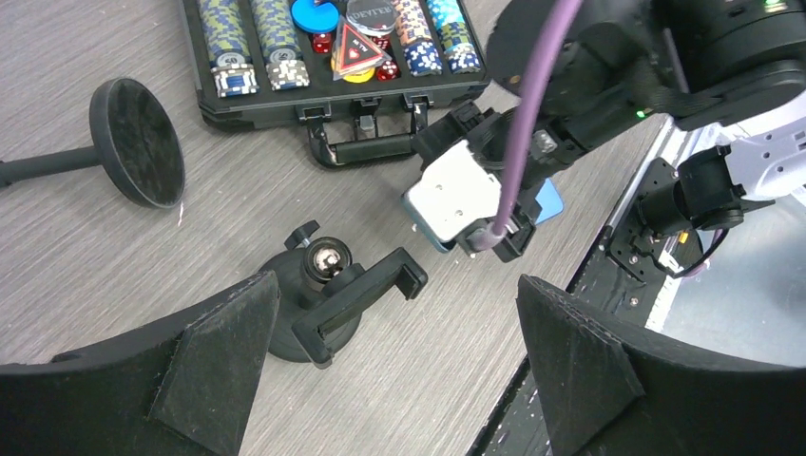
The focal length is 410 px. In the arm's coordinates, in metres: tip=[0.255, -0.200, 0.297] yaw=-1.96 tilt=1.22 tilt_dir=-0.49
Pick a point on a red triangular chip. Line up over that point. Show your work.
Red triangular chip: pixel (359, 51)
Going straight down, the gripper lands at: (360, 307)
Offset right in the image: about 0.014 m
Offset up in the image: about 0.303 m
Image right, in the arm's axes = (cos(yaw), sin(yaw)) = (cos(-1.96), sin(-1.96)) = (-0.379, -0.925)
Image up, in the arm's axes = (-sin(yaw), cos(yaw)) = (0.925, -0.379)
Move = offset right * image right + offset up * image up = 0.014 * (-0.379, -0.925) + 0.303 * (0.925, -0.379) = (0.275, -0.128) m
Goal = tip + move = (0.255, -0.200) + (0.275, -0.128) = (0.530, -0.328) m
Distance to move = sqrt(0.275^2 + (-0.128)^2) = 0.303 m
Lined up already (within 0.02 m)? 0.303 >= 0.02, so no
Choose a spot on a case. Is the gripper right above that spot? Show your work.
Case: pixel (336, 100)
Going straight down, the gripper lands at: (360, 307)
Offset right in the image: about -0.006 m
Offset up in the image: about 0.239 m
Image right, in the arm's axes = (cos(yaw), sin(yaw)) = (cos(-1.96), sin(-1.96)) = (-0.379, -0.925)
Image up, in the arm's axes = (-sin(yaw), cos(yaw)) = (0.925, -0.379)
Move = offset right * image right + offset up * image up = -0.006 * (-0.379, -0.925) + 0.239 * (0.925, -0.379) = (0.223, -0.085) m
Goal = tip + move = (0.255, -0.200) + (0.223, -0.085) = (0.478, -0.285) m
Distance to move = sqrt(0.223^2 + (-0.085)^2) = 0.239 m
Lined up (within 0.02 m)? 0.239 >= 0.02, so no
